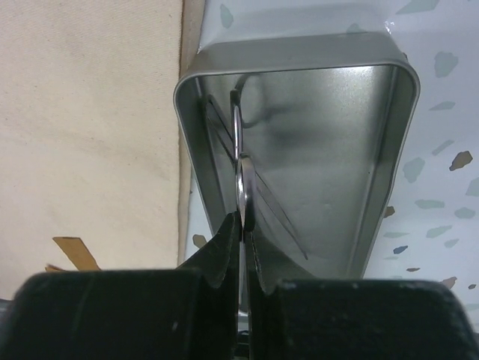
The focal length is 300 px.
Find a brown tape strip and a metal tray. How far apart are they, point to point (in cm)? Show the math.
Brown tape strip: pixel (73, 247), depth ≈ 25.2 cm
Metal tray: pixel (328, 100), depth ≈ 13.3 cm
Gap in the image plane ≈ 20.8 cm
Depth gap = 25.2 - 13.3 = 11.9 cm
Total distance = √(gap in the image plane² + depth gap²) = √(20.8² + 11.9²) = 24.0 cm
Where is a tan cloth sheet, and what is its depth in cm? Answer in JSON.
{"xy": [90, 67], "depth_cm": 13.4}
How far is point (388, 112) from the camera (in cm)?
13.2
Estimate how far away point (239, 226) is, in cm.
12.2
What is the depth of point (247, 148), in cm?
15.7
